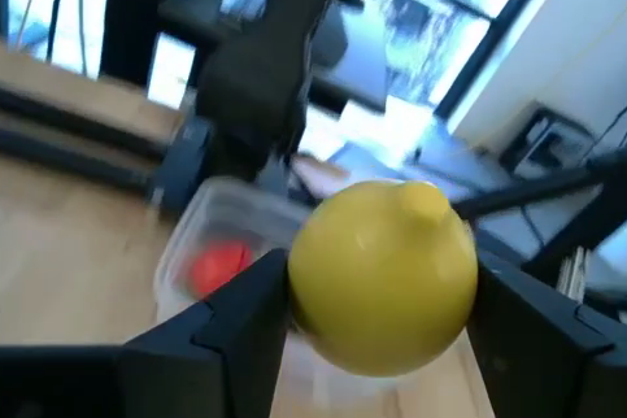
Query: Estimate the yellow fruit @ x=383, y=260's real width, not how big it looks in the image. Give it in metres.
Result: ~0.041 m
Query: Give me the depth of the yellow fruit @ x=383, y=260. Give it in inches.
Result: ~3.3 in
